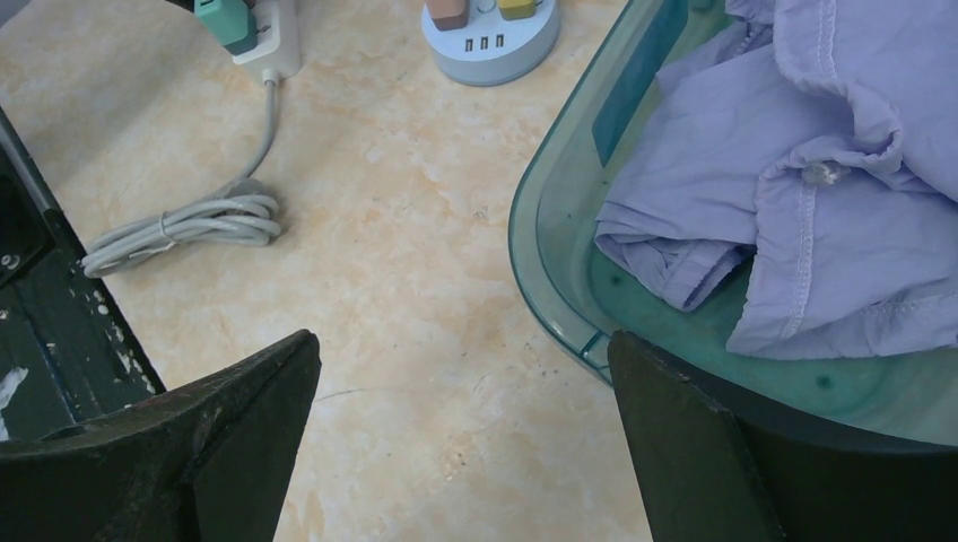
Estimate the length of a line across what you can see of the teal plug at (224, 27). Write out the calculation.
Actual span ≈ 3.9 cm
Endpoints: (206, 27), (255, 27)
Span in pixels = 255 − 206 = 49 px
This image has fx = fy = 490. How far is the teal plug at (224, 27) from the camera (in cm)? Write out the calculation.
Depth = focal length × actual span ÷ span in pixels = 490 × 3.9 ÷ 49 = 39.0 cm
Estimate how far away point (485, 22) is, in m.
0.375
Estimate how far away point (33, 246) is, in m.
0.446
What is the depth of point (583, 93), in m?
0.273
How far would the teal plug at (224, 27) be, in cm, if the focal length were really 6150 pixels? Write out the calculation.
Depth = focal length × actual span ÷ span in pixels = 6150 × 3.9 ÷ 49 = 489.5 cm
